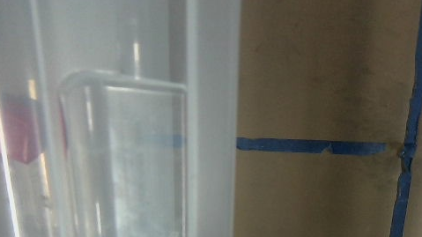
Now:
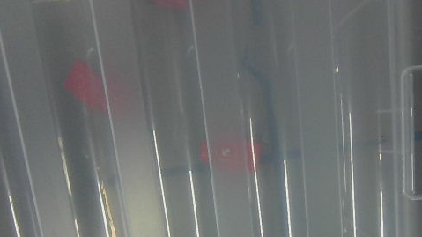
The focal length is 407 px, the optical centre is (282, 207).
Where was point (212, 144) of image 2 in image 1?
out of view
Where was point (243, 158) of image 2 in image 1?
out of view
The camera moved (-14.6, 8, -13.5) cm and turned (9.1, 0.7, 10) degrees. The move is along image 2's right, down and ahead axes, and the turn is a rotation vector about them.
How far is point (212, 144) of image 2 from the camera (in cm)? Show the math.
Match in image 1: out of view, so can't triangulate
Depth by eye ≈ 32.6 cm
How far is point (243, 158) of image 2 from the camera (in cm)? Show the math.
Match in image 1: out of view, so can't triangulate
Depth by eye ≈ 32.9 cm
